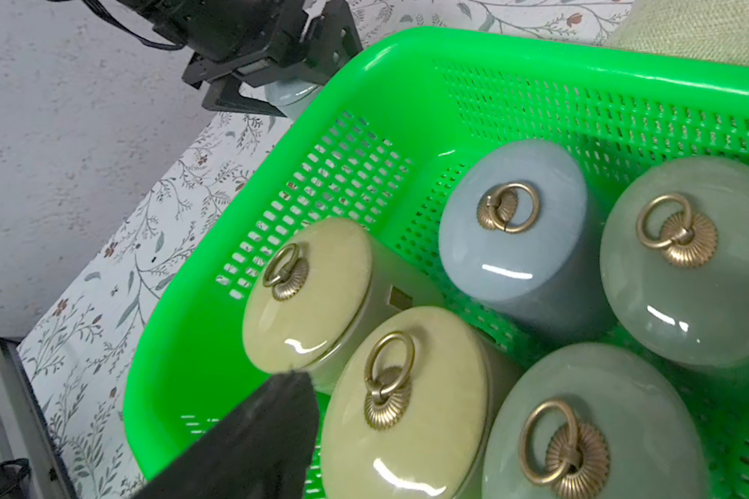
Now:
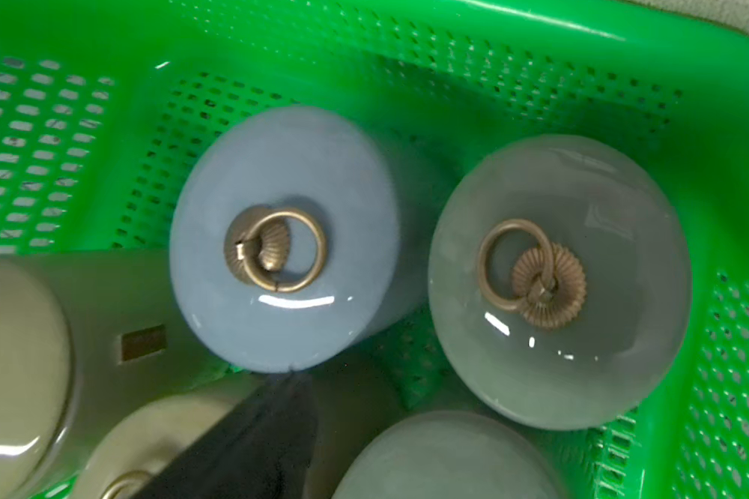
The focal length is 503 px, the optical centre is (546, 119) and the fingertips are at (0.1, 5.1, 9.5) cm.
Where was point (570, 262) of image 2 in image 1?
[705, 221]
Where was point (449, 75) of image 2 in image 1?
[630, 149]
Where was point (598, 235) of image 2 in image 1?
[730, 211]
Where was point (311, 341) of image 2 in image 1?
[520, 269]
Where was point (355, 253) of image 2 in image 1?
[556, 217]
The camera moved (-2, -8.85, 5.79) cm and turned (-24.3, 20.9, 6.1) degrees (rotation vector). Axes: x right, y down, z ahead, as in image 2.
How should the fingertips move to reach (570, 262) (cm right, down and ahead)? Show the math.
In image 1: (705, 221)
Lens distortion: small
With the camera's turn undone = (705, 221) rotated by (24.3, -20.9, -6.1) degrees = (513, -5)
Shift in y = -5 - 262 = -267 px
Pixels from centre = -5 - 119 = -124 px
Depth = (focal length * move down - pixels from centre * move ahead) / shift = (503 * (-8.85) - (-124) * 5.79) / (-267) = (-4451.55 - (-717.96)) / (-267) = -3733.59 / (-267) = 14.0 cm
Right of the camera: about 0.7 cm
Down from the camera: about 3.7 cm
From the fingertips = (right, down, depth) - fingertips = (0.7, 3.7, 14.0) - (0.1, 5.1, 9.5) = (0.6, -1.4, 4.5) cm
Between the fingers? no
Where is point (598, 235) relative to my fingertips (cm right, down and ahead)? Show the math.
In image 1: (730, 211)
Lens distortion: small
With the camera's turn undone = (730, 211) rotated by (24.3, -20.9, -6.1) degrees = (535, -17)
Shift in y = -17 - 235 = -252 px
Pixels from centre = -17 - 119 = -136 px
Depth = (focal length * move down - pixels from centre * move ahead) / shift = (503 * (-8.85) - (-136) * 5.79) / (-252) = (-4451.55 - (-787.44)) / (-252) = -3664.11 / (-252) = 14.5 cm
Right of the camera: about 1.5 cm
Down from the camera: about 3.1 cm
From the fingertips = (right, down, depth) - fingertips = (1.5, 3.1, 14.5) - (0.1, 5.1, 9.5) = (1.4, -2.0, 5.0) cm
Between the fingers? no
